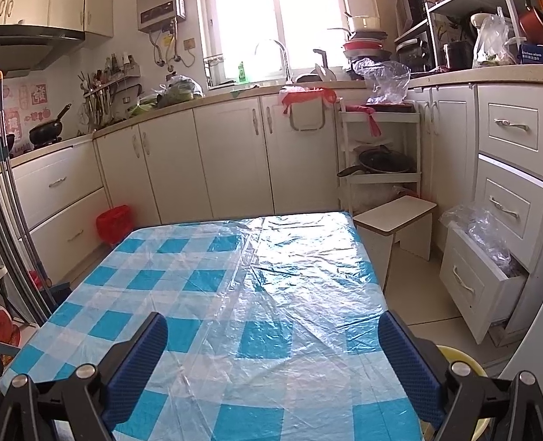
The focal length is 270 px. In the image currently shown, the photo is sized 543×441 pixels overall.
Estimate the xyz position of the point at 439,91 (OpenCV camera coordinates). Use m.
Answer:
(0.626, -0.501, 0.786)

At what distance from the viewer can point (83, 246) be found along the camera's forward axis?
1316 millimetres

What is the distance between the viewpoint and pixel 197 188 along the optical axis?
4.954 feet

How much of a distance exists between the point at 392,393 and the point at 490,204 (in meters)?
0.70

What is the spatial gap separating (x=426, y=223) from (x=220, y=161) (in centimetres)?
107.4

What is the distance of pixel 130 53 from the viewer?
162.7 centimetres

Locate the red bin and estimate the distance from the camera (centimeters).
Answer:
[114,222], 141.0 centimeters

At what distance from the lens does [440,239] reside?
37.33 inches

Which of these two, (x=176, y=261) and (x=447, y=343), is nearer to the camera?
(x=176, y=261)

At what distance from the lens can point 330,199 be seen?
4.723 ft

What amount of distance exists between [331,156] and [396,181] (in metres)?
0.37

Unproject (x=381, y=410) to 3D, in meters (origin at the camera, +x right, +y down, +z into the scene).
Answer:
(0.088, 0.148, 0.160)

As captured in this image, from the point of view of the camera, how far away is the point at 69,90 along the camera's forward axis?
158.4cm

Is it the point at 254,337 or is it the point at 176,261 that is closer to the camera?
the point at 254,337

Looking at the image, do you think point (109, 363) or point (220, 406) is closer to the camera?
point (109, 363)

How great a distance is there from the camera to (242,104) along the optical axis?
1.30 m

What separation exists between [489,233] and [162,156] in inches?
61.70

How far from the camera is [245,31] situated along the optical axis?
1.64 m
